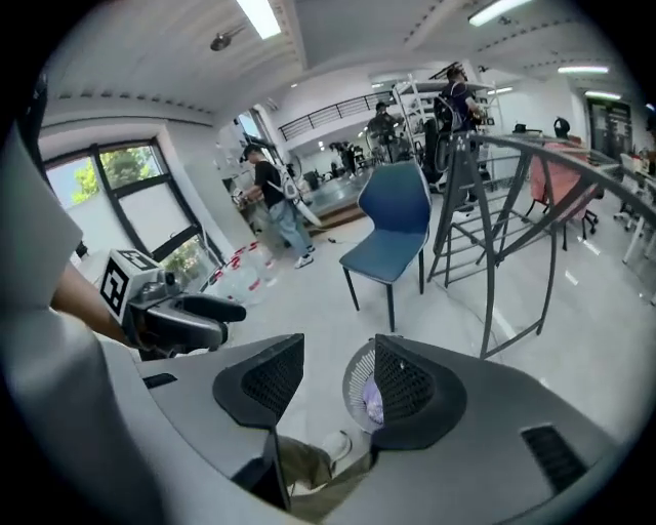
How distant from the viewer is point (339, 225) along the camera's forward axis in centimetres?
246.9

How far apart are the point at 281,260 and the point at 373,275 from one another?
1.84 m

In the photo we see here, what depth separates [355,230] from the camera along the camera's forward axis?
7.013 ft

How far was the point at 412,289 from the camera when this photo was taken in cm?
102.4

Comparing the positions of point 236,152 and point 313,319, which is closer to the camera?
point 313,319

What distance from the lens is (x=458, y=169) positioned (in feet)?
1.21

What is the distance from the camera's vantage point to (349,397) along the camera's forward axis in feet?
1.49

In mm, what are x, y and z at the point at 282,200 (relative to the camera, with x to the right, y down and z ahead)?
(-641, -726, 1688)

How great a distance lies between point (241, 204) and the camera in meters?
1.75

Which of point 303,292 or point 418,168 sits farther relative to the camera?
point 303,292

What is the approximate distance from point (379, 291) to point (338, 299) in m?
0.33

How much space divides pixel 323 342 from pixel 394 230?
0.86 metres

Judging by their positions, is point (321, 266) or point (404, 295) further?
point (321, 266)

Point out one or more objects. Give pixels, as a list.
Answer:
- basket (359,388)
- pink cloth (559,171)

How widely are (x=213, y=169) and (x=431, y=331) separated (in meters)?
2.56

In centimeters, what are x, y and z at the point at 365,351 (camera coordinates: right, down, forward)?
(11.7, 36.6, 57.7)

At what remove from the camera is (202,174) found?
4.512 ft

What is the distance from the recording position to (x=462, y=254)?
1.07 metres
